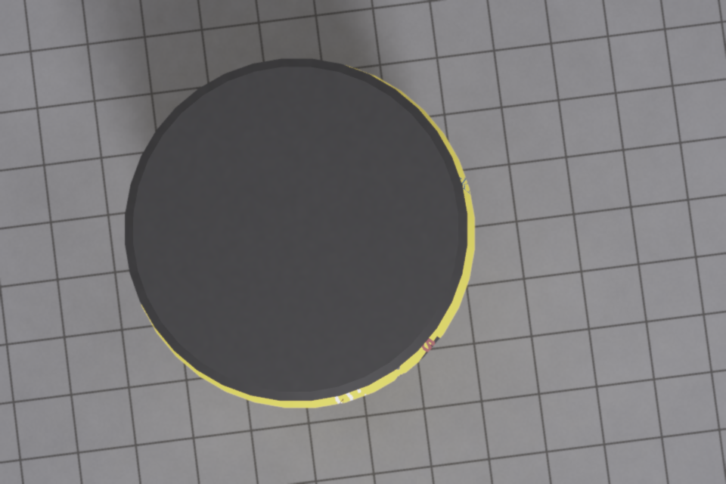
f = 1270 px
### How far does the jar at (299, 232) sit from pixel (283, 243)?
approx. 4 mm

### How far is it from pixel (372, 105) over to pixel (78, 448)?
approx. 168 mm

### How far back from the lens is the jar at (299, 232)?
approx. 248 mm

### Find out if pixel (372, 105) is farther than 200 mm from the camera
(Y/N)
Y

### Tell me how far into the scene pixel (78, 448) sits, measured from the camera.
approx. 366 mm

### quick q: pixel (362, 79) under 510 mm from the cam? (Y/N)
Y

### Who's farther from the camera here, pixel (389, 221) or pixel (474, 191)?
pixel (474, 191)

